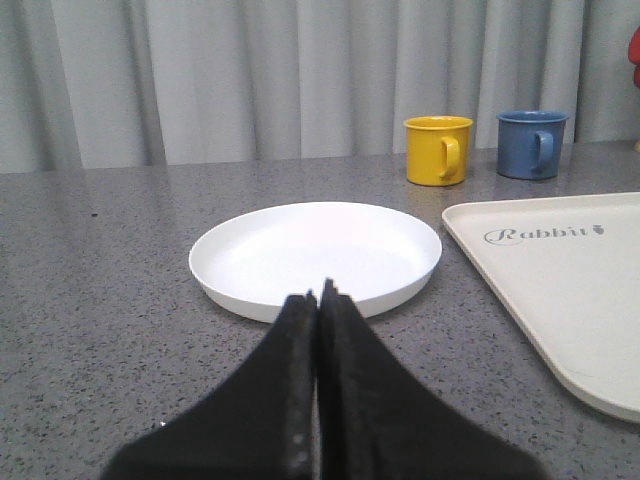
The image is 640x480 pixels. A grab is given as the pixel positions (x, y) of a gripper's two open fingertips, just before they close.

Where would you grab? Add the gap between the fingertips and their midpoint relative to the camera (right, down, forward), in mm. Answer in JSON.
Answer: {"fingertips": [[379, 291], [435, 313]], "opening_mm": 44, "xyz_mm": [55, 54, 314]}

